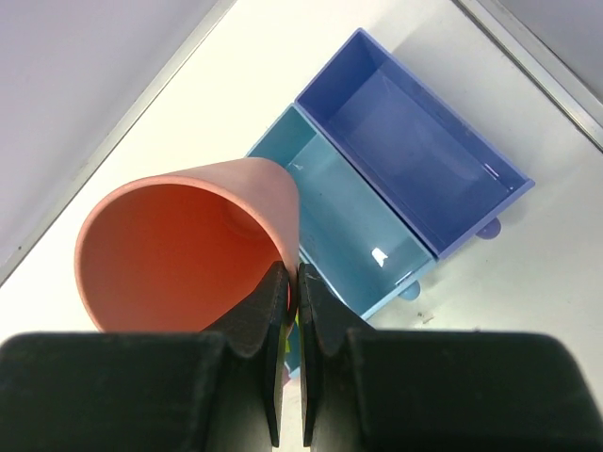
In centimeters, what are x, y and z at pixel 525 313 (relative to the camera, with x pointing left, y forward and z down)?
(-18.0, 29.3, 7.0)

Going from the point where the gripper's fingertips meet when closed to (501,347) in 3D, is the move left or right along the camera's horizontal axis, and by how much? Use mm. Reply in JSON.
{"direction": "right", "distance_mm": 21}

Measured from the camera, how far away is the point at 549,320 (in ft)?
0.938

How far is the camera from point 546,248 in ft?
0.939

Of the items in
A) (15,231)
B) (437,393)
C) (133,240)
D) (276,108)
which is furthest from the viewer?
(15,231)

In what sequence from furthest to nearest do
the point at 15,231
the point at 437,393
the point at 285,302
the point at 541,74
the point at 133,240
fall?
the point at 15,231, the point at 541,74, the point at 133,240, the point at 285,302, the point at 437,393

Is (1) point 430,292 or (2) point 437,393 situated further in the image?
(1) point 430,292

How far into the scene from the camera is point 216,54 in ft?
1.375

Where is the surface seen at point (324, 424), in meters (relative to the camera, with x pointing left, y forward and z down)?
(-0.004, 0.059, 0.032)

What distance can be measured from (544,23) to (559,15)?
0.061ft

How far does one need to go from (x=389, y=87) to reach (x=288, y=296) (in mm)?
266

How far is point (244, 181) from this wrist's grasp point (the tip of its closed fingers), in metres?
0.042

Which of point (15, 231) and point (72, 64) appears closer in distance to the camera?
point (72, 64)

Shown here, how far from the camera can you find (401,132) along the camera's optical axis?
0.329m

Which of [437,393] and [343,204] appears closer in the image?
[437,393]

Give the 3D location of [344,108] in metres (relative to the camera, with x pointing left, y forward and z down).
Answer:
(-0.042, 0.351, -0.110)

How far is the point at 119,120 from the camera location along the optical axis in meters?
0.497

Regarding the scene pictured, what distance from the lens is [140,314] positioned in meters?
0.165

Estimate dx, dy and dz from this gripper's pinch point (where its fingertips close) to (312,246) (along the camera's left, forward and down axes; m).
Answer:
(-0.014, 0.182, 0.000)

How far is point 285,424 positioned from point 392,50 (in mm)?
384

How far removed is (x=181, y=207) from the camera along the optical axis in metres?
0.197

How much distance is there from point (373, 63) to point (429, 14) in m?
0.064

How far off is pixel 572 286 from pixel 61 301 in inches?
24.36

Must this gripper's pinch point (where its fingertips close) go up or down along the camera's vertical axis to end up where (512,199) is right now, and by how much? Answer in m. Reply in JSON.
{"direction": "up", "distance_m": 0.035}

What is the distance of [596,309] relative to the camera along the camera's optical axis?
27.3 cm

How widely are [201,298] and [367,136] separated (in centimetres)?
22.2

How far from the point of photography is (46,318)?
555 mm
